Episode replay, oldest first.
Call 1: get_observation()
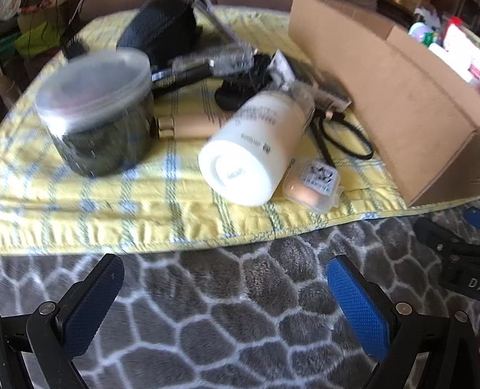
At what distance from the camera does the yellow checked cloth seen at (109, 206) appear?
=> 13.4 centimeters.
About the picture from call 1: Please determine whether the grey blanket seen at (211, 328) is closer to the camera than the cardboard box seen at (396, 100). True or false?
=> True.
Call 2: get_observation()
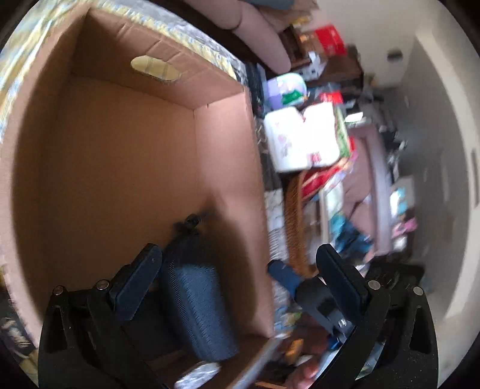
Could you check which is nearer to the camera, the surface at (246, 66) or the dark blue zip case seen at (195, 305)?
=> The dark blue zip case seen at (195, 305).
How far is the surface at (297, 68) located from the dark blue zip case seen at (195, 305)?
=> 153.5 centimeters.
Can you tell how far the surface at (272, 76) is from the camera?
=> 114.4 centimeters.
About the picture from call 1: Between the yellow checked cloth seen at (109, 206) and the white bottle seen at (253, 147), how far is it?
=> 9.3 centimeters.
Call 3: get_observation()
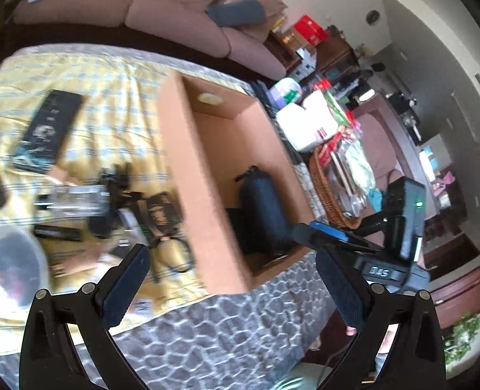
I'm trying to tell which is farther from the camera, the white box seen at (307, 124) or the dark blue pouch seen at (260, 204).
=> The white box.
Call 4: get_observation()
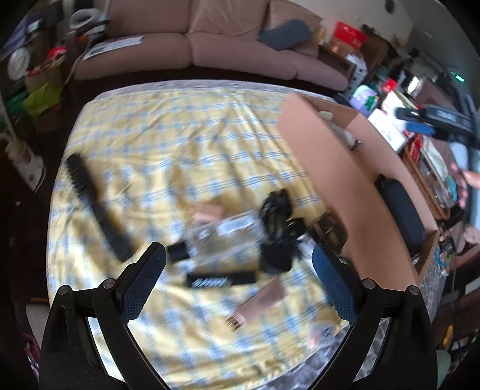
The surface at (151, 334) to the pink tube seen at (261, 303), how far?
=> 11.7 centimeters.
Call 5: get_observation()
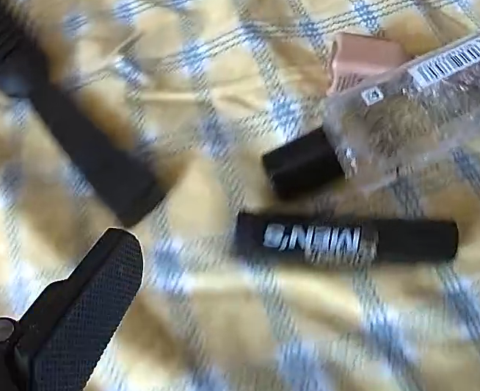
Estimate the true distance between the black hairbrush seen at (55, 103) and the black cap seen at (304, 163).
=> 11.0 centimeters.
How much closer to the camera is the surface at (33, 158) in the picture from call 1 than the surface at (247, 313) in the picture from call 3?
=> 15.5 centimeters.
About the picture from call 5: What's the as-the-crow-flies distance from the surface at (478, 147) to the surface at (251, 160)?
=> 9.0 centimeters.
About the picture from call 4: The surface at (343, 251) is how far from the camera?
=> 22.9 centimeters.
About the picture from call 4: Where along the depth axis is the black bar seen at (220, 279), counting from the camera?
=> 16.5 centimeters.
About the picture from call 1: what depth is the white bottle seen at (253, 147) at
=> 11.9 centimeters.
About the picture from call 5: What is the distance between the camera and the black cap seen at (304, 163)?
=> 14.9 centimeters.
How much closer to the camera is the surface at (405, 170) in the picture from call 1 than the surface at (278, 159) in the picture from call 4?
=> 12.9 centimeters.
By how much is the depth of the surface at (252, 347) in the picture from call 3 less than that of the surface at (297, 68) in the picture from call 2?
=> 86.0 centimeters.
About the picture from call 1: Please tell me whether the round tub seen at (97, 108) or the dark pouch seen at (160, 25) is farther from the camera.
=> The dark pouch.
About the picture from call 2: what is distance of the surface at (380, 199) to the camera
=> 151.8 centimeters.
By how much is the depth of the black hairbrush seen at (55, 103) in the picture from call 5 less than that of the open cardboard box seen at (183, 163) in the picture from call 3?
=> 10.4 centimeters.
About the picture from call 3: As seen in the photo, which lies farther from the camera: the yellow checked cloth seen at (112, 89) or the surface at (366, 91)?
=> The surface at (366, 91).
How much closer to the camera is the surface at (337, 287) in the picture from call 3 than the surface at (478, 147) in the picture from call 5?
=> 8.3 centimeters.
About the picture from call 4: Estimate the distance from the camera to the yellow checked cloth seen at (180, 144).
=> 26.1 centimeters.
